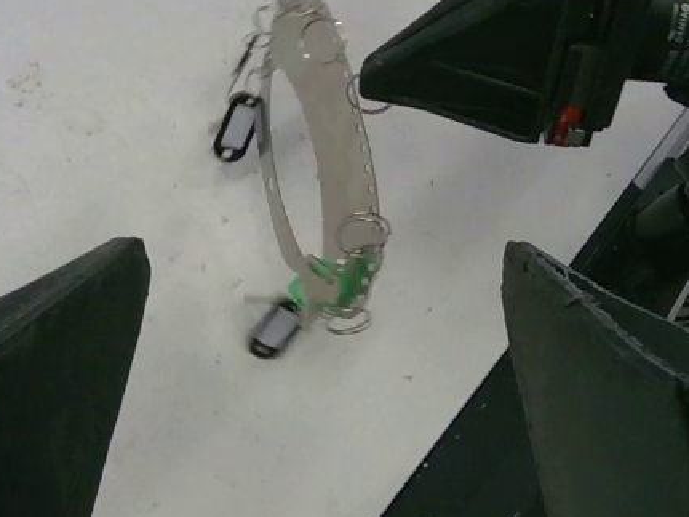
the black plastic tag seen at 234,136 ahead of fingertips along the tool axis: 9.5 inches
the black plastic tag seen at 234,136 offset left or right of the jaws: 3.0 inches left
